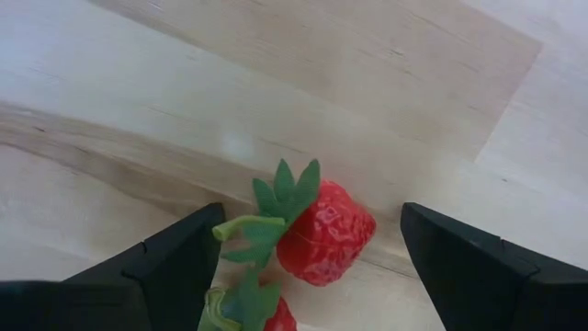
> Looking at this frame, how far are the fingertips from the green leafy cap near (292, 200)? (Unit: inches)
roughly 0.7 in
